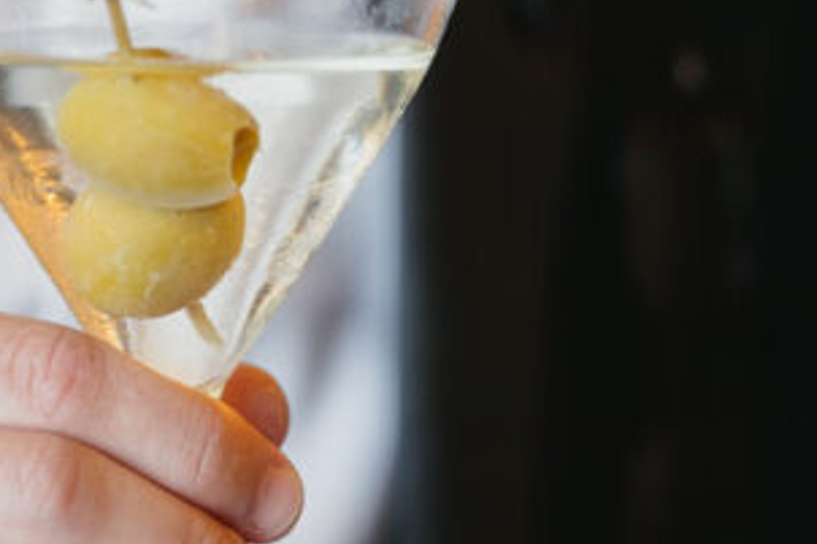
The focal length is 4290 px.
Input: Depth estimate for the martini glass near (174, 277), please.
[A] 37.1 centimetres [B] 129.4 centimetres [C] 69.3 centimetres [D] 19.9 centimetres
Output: [C]
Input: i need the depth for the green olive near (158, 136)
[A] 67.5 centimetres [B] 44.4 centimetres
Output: [A]
